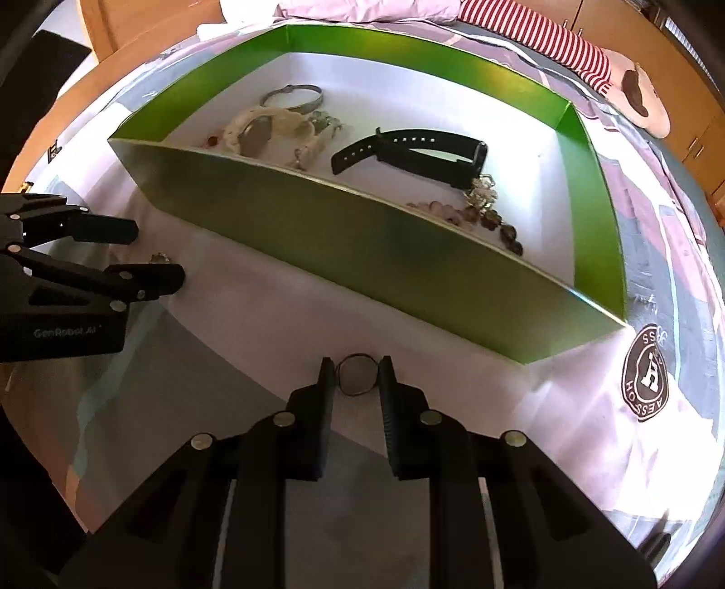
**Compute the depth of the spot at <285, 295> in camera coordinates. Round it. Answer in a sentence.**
The estimated depth of the spot at <285, 295> from the camera is 14 cm.

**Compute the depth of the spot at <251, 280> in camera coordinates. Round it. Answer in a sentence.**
The estimated depth of the spot at <251, 280> from the camera is 14 cm.

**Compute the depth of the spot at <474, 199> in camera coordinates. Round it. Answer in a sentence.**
The estimated depth of the spot at <474, 199> from the camera is 15 cm.

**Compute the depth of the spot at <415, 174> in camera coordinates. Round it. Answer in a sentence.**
The estimated depth of the spot at <415, 174> from the camera is 17 cm.

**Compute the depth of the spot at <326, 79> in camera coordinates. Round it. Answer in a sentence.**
The estimated depth of the spot at <326, 79> from the camera is 22 cm.

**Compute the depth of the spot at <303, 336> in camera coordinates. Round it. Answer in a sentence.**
The estimated depth of the spot at <303, 336> from the camera is 13 cm.

